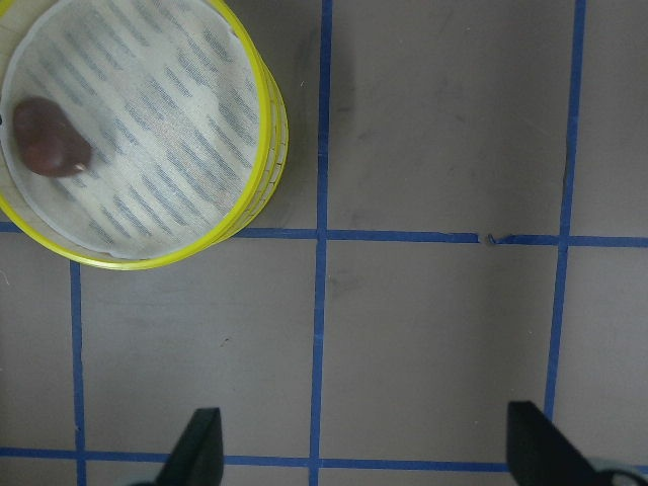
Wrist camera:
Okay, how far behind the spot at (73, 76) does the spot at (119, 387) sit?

0.120 meters

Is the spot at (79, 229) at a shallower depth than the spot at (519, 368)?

Yep

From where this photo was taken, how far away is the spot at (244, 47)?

0.319 meters

